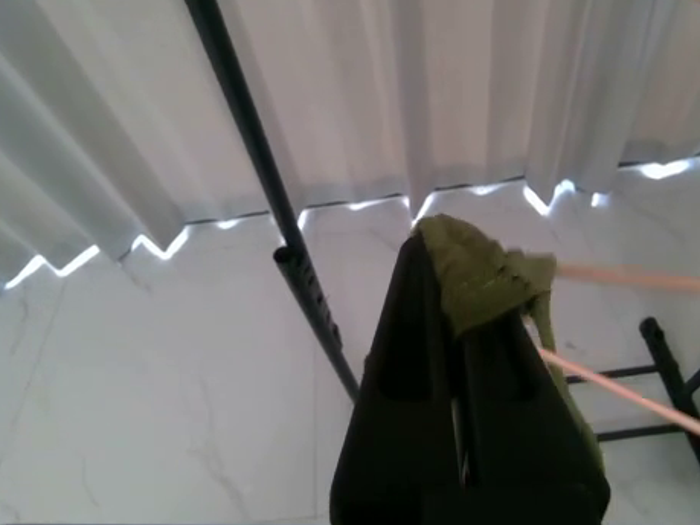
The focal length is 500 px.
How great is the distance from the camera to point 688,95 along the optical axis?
1.24 meters

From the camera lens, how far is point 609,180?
1388 millimetres

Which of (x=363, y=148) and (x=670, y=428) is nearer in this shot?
(x=670, y=428)

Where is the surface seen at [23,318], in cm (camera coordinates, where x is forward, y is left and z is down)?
(155.8, 96.7, 16.6)

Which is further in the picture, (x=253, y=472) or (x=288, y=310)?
(x=288, y=310)

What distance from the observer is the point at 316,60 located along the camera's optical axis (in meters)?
1.18

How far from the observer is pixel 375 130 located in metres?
1.35

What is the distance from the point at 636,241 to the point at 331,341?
1.05m

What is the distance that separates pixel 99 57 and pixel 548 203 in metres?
1.24

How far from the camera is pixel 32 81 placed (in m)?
1.15

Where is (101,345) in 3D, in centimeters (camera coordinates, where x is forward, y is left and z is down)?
(145.7, 69.5, 23.5)

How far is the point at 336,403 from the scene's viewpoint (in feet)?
4.05

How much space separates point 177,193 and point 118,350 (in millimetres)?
485

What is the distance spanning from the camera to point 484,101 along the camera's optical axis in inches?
50.19

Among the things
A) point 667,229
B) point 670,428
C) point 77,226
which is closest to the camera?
point 670,428

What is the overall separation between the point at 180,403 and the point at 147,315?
316mm

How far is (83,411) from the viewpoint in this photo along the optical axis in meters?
1.35

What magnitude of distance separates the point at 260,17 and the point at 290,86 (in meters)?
0.19

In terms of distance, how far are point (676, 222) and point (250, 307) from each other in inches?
49.77

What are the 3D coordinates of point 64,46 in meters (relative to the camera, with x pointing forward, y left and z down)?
(1.133, 0.622, -0.475)

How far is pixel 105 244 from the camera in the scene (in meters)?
1.58

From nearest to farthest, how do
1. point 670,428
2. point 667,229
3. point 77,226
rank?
point 670,428 → point 667,229 → point 77,226

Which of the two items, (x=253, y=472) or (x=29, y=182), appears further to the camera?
(x=29, y=182)
